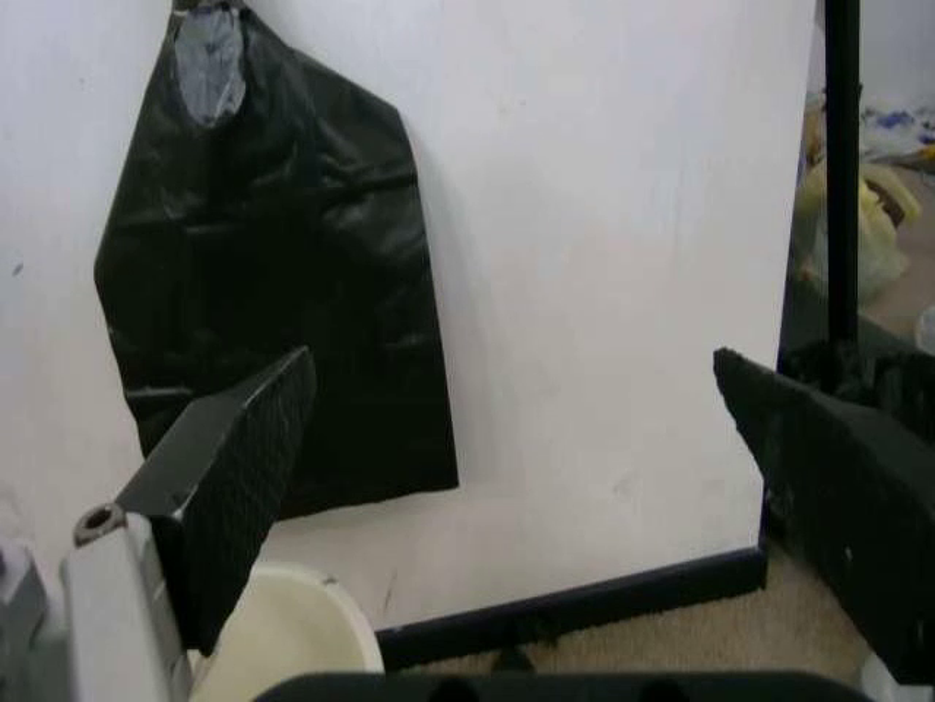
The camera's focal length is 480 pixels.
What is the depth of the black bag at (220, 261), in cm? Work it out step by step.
Physical size ≈ 29.1 cm
Opposite edges: (95, 279), (423, 232)
Size in pixels = sqrt((423 - 95)^2 + (279 - 232)^2) = 331 px
Depth = focal length * physical size / size in pixels = 480 * 29.1 / 331 = 42.2 cm
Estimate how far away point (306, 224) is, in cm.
40.0
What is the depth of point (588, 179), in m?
0.45
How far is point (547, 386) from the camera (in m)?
0.51
